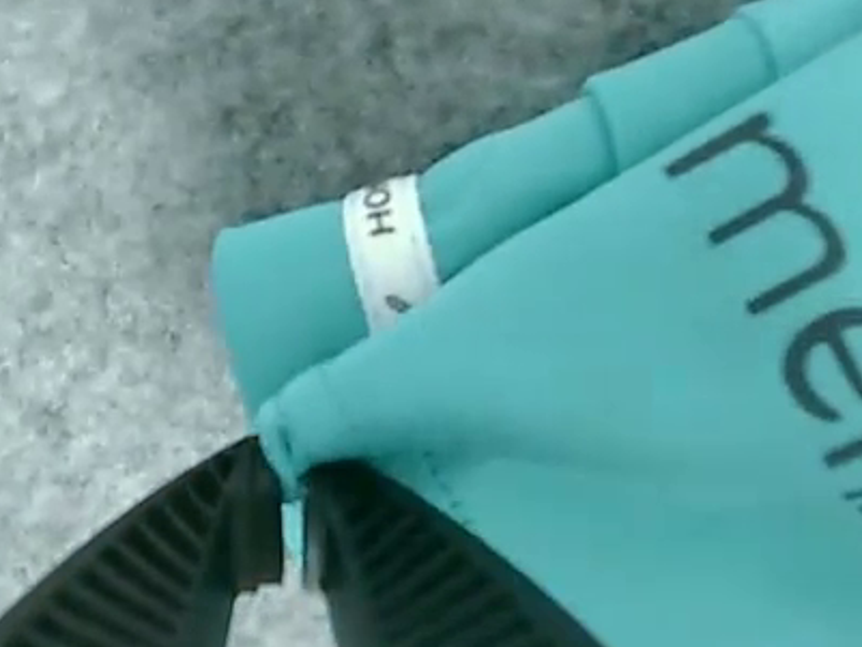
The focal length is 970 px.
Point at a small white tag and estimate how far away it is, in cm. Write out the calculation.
Position in the image: (388, 241)
Edge pixels: (376, 185), (401, 309)
Size in the image = √((401 - 376)² + (309 - 185)²) = 126 px
True size ≈ 1.6 cm
Distance = focal length · true size / size in the image = 970 · 1.6 / 126 = 12.3 cm
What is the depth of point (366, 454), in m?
0.125
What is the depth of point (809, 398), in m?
0.111
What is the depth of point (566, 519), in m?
0.123
